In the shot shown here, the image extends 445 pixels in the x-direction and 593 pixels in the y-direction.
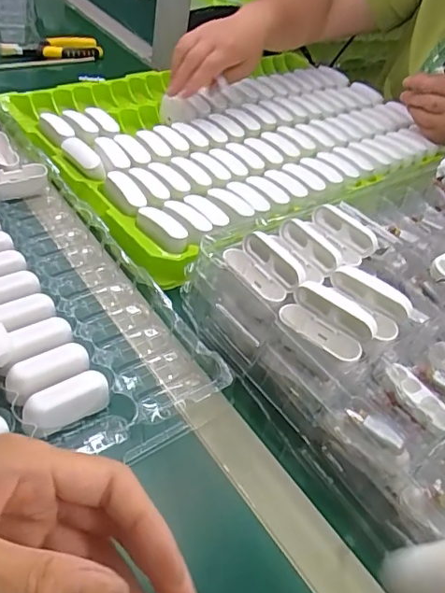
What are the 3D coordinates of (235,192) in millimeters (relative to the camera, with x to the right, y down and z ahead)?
(14, -118, 597)

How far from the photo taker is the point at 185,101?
26.92 inches

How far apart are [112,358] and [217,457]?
4.51 inches

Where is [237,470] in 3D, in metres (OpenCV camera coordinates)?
(0.011, 0.126, 0.381)

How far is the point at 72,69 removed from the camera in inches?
33.74

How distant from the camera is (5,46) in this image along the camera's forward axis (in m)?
0.84

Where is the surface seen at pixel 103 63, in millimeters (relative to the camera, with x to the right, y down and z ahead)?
(-206, -401, 892)

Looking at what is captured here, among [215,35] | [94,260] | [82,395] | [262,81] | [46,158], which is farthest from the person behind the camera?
[262,81]

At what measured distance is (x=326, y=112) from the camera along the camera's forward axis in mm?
769

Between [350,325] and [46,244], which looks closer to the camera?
[350,325]

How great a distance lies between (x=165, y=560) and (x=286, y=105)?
72.3 centimetres

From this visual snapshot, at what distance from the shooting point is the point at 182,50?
0.66m

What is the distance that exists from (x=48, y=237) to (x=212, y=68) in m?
0.31

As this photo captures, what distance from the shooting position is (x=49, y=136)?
24.08 inches

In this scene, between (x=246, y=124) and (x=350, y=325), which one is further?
(x=246, y=124)

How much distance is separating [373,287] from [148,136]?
0.37 meters

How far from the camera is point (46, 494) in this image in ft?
0.65

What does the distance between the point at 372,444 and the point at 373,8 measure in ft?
2.42

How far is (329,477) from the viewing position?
392 millimetres

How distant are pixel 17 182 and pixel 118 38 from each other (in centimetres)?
60.7

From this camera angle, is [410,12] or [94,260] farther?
[410,12]

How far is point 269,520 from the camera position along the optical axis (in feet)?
1.18

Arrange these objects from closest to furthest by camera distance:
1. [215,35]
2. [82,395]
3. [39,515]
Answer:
[39,515] → [82,395] → [215,35]
